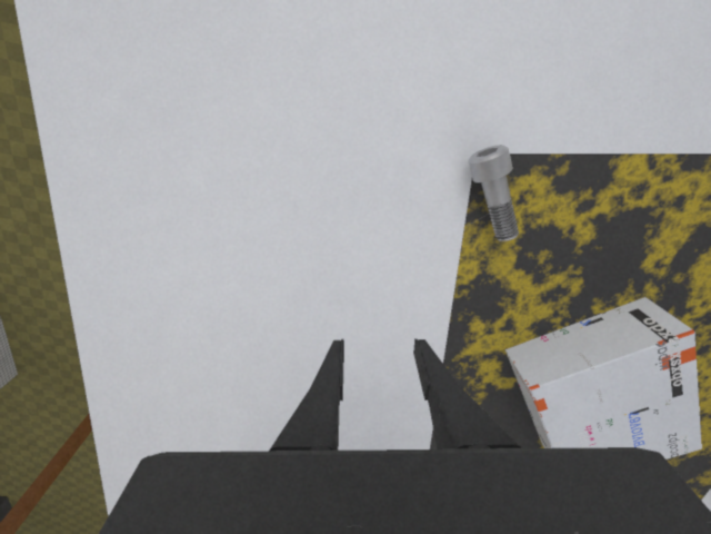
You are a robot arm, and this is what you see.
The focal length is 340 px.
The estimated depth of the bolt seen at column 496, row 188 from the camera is 167 mm.
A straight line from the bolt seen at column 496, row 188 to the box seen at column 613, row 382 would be 136 mm long.
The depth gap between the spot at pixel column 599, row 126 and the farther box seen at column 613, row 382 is 30 mm.
